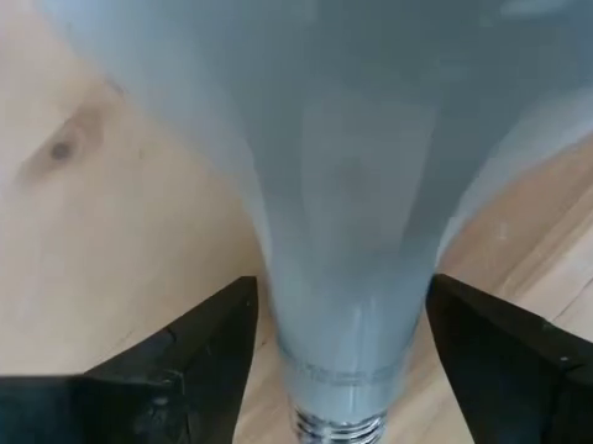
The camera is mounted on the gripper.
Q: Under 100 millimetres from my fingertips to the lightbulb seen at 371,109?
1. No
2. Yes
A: 2. Yes
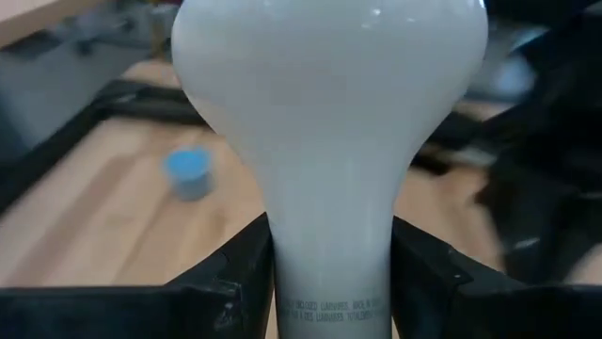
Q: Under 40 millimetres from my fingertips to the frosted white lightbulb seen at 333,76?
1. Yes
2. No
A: 2. No
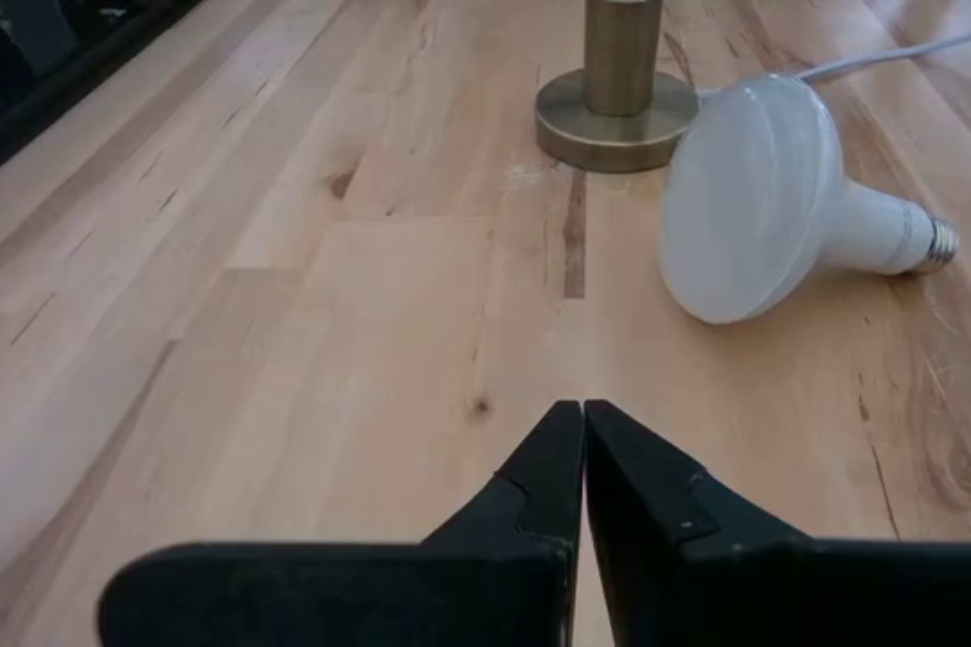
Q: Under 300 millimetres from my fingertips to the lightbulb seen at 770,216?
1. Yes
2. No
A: 1. Yes
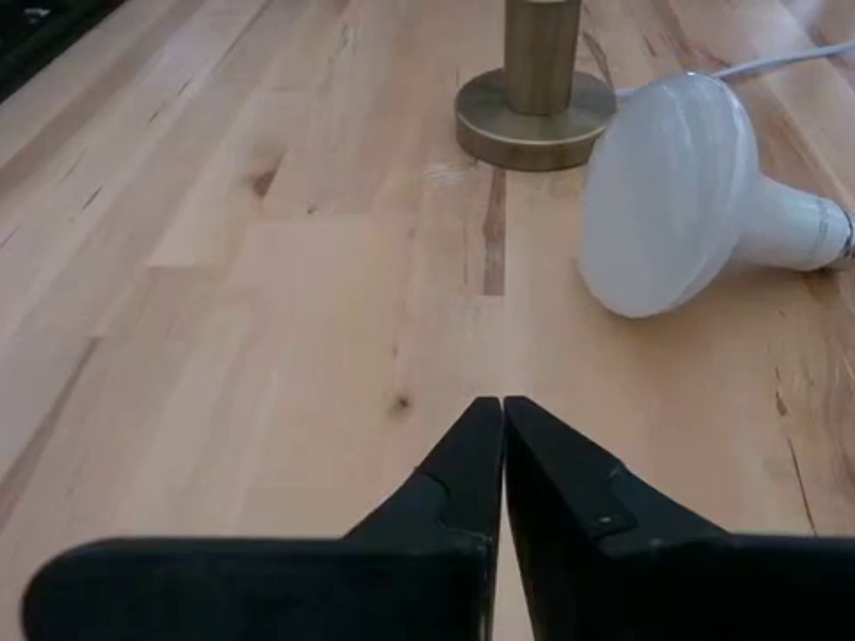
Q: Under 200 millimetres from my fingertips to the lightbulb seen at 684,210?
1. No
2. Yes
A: 2. Yes
